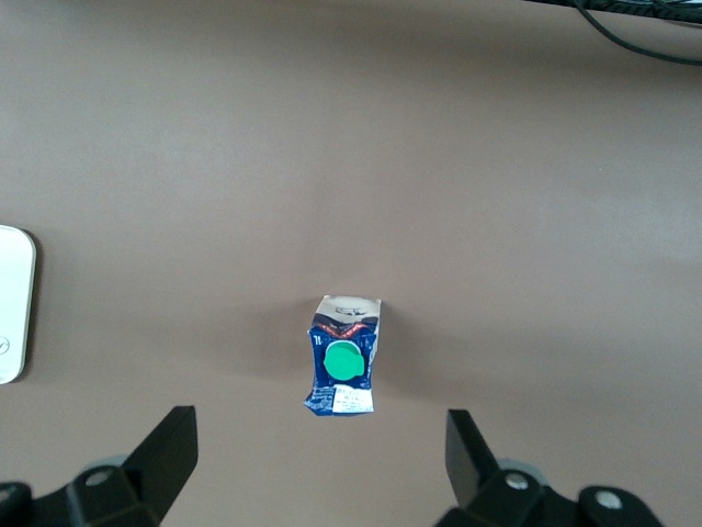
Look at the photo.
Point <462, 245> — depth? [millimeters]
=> Roughly 542mm.
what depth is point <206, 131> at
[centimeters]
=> Approximately 54.7cm.
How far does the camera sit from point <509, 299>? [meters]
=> 0.545m from the camera.
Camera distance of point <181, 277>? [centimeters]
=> Somewhere near 56.8cm.
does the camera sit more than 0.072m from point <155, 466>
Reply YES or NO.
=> YES.
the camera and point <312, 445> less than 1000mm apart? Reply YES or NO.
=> YES.
